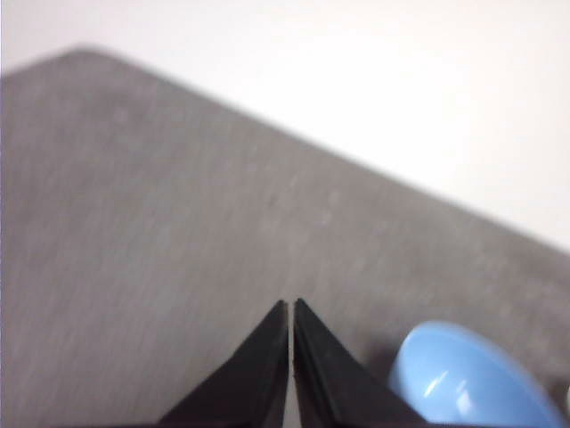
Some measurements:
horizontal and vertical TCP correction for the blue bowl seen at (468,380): 140 millimeters to the right / 167 millimeters down
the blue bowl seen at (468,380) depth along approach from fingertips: 153 millimeters
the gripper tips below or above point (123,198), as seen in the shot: below
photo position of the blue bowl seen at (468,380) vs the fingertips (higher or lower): lower
